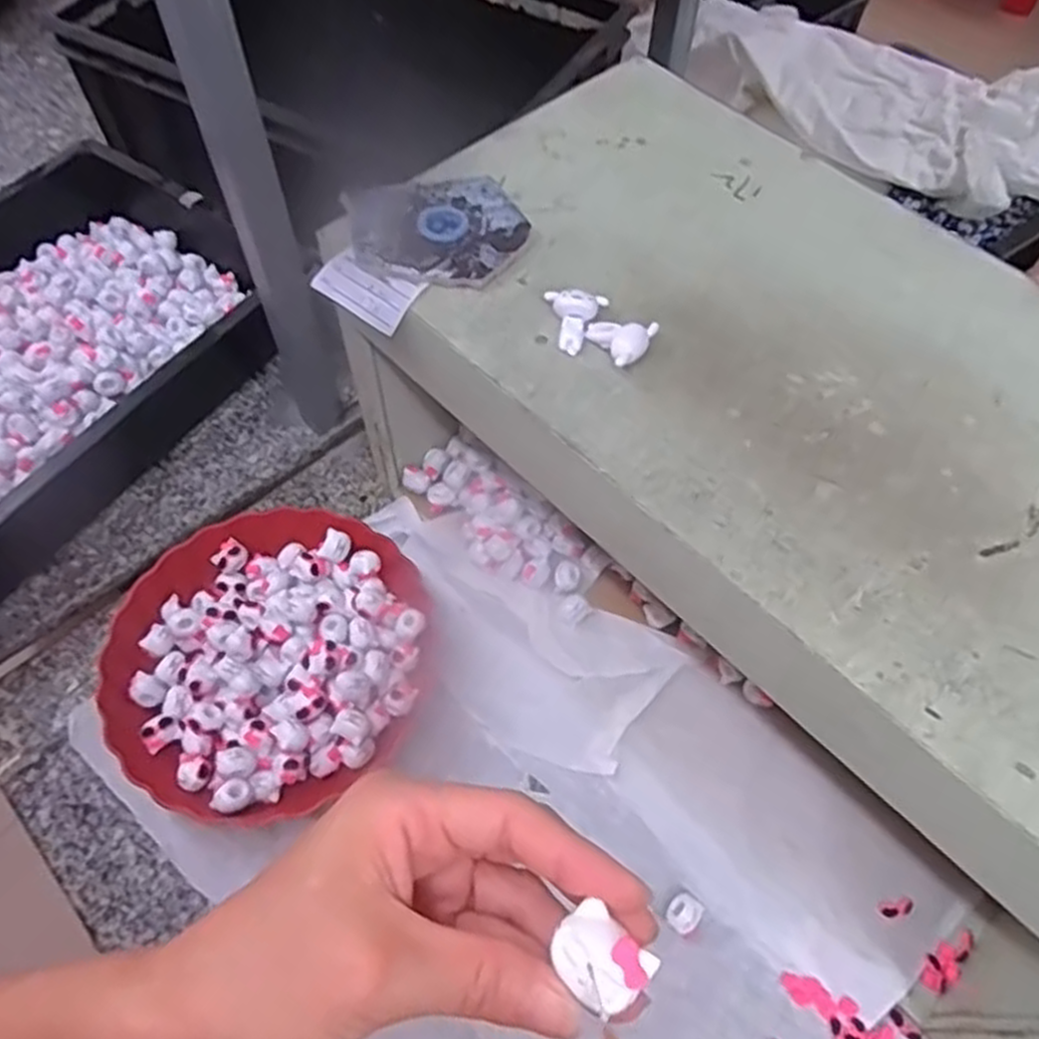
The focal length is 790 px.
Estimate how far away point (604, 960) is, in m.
0.206
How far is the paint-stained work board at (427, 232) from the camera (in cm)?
47.3
